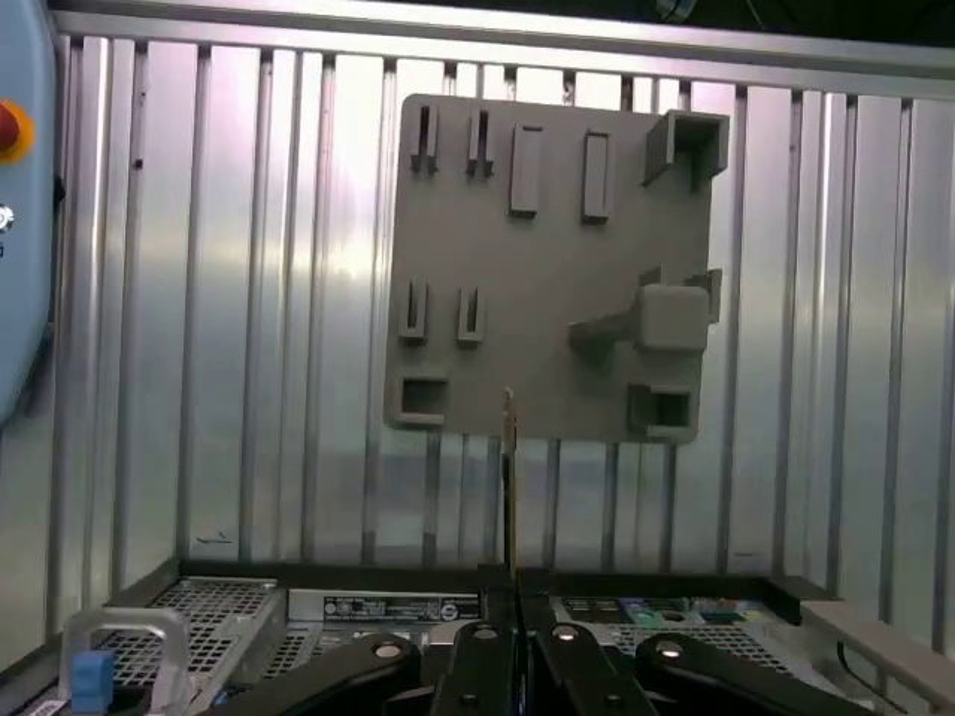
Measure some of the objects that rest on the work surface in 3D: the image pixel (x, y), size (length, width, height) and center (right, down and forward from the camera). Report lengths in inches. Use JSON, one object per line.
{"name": "gray plastic board", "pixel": [554, 257], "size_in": [8.4, 8.0, 5.7], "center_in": [2.0, -2.3, 12.6]}

